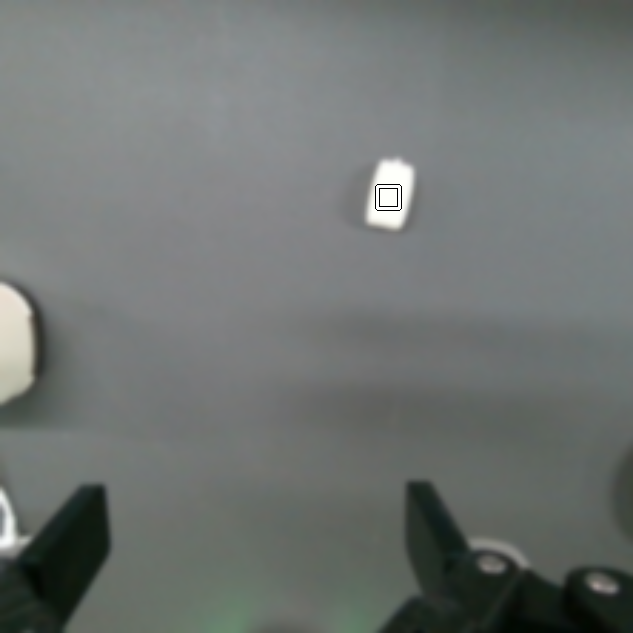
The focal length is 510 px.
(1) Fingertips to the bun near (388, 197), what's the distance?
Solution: 38.2 centimeters
